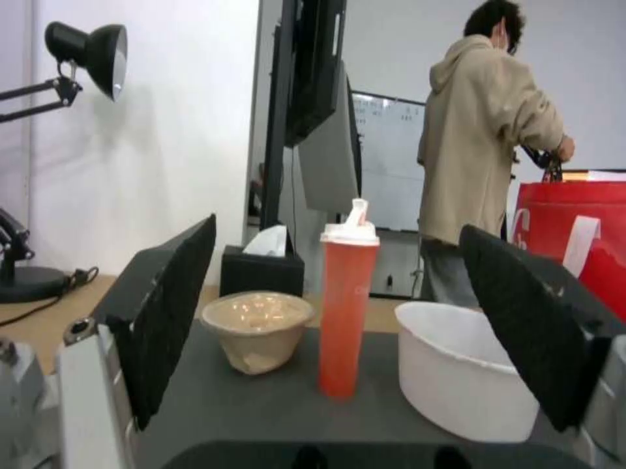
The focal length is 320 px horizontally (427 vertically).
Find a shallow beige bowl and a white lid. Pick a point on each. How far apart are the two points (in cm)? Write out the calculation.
Shallow beige bowl: pixel (268, 314), depth ~ 57.8 cm
White lid: pixel (357, 232), depth ~ 43.6 cm
Gap in the image plane ~ 18.1 cm
Depth gap = 57.8 - 43.6 = 14.2 cm
Total distance = sqrt(gap in the image plane**2 + depth gap**2) = sqrt(18.1**2 + 14.2**2) = 23.0 cm
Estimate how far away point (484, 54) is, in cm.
130.3
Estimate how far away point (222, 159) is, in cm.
87.4
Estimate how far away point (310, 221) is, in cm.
320.5
